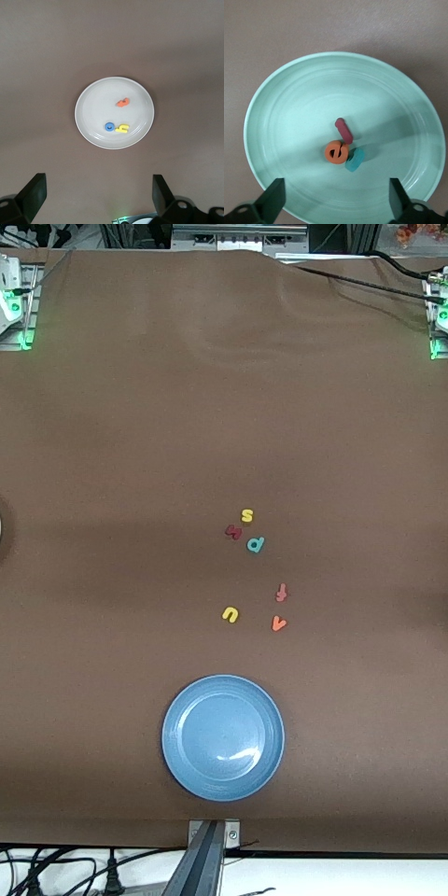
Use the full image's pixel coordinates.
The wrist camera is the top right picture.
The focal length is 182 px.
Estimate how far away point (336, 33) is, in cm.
16.4
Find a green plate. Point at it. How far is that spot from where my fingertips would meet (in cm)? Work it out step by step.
Where the fingertips would meet: at (337, 182), depth: about 16.4 cm
Green plate: at (314, 103), depth: about 18.2 cm
Ahead = object depth - fingertip depth = 18.2 - 16.4 = 1.8 cm
Right of the fingertips: about -2.4 cm
Down from the fingertips: about -7.3 cm
Distance = sqrt(ahead^2 + right^2 + down^2) = sqrt(1.8^2 + (-2.4)^2 + (-7.3)^2) = 7.9 cm
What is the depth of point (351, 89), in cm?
17.2
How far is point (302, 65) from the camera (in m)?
0.157
